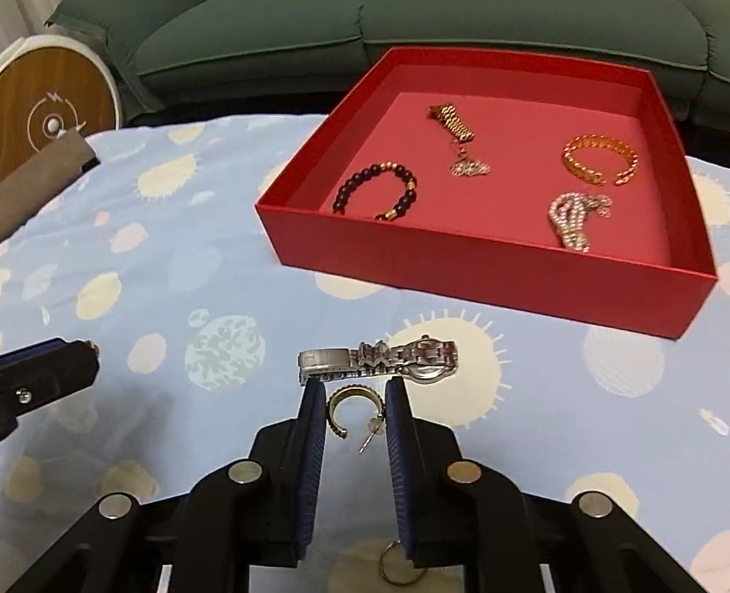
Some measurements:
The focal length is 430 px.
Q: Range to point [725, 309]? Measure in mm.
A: 184 millimeters
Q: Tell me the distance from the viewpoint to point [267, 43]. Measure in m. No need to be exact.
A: 0.82 meters
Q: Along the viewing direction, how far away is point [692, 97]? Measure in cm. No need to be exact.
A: 61 centimeters
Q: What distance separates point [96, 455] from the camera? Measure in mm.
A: 201 millimeters
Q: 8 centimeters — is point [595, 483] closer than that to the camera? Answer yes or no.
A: No
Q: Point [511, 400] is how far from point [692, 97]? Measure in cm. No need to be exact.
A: 84 centimeters
